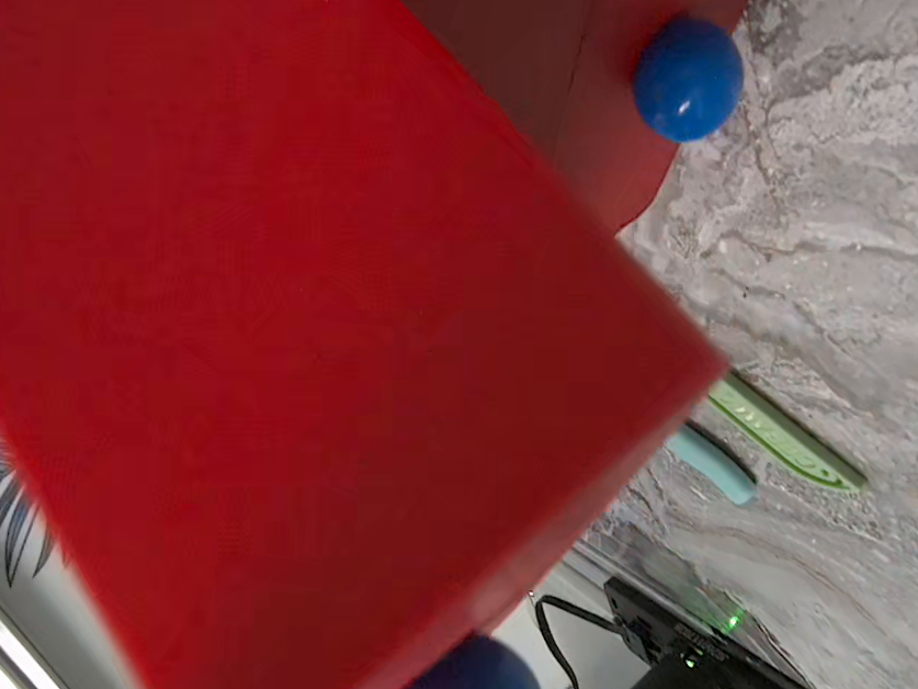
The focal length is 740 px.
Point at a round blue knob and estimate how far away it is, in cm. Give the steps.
Location: (690, 75)
Edges: (645, 50), (734, 110)
Size in pixels = sqrt((734 - 645)^2 + (110 - 50)^2) = 107 px
Real size: about 3.0 cm
Depth = focal length * real size / size in pixels = 740 * 3.0 / 107 = 20.7 cm
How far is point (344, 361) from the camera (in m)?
0.072
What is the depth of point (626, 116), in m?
0.233
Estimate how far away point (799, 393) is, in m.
0.298
